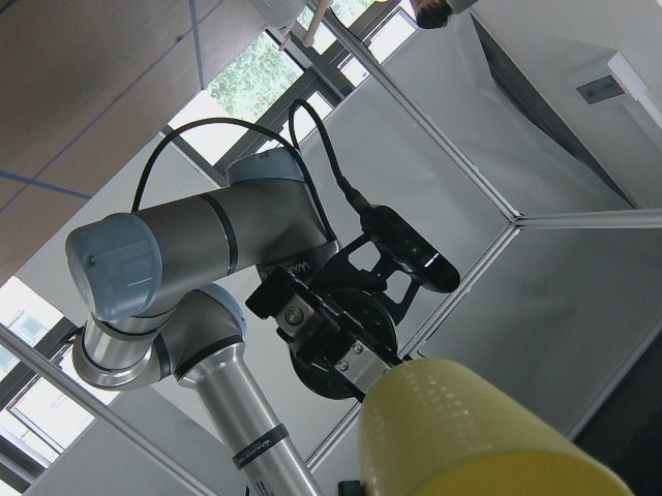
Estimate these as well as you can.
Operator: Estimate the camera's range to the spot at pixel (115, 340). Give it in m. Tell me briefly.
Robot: Looking through the camera, the spot at pixel (115, 340) is about 0.472 meters away.
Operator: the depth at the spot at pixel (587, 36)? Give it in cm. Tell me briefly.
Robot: The depth of the spot at pixel (587, 36) is 238.9 centimeters.
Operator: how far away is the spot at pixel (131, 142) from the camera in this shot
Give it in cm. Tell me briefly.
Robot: The spot at pixel (131, 142) appears at a camera distance of 110.8 centimeters.
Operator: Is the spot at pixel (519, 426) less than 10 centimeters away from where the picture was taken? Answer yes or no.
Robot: no
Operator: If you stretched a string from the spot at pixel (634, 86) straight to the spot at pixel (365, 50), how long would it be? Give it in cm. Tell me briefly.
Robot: Between the spot at pixel (634, 86) and the spot at pixel (365, 50), the distance is 175.3 centimeters.
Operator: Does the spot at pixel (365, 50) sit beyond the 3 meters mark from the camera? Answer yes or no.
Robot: no
